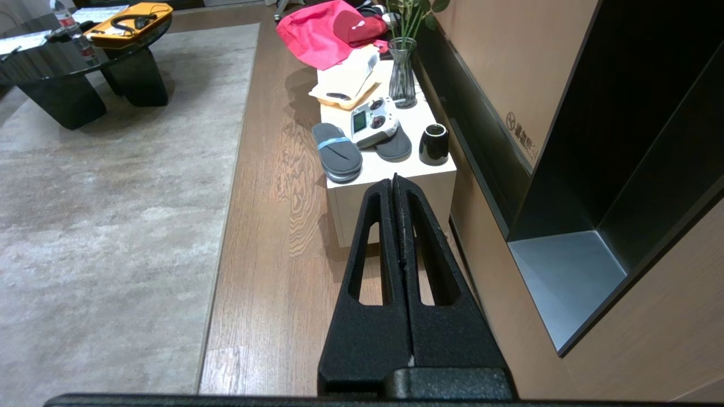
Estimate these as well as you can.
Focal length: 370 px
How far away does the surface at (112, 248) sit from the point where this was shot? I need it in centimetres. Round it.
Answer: ~145 cm
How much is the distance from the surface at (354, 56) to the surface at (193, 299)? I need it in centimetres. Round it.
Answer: ~109 cm
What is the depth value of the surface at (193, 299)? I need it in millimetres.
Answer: ~1268 mm
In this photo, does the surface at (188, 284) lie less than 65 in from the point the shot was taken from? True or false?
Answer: True
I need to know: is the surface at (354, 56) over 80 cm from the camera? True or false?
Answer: True
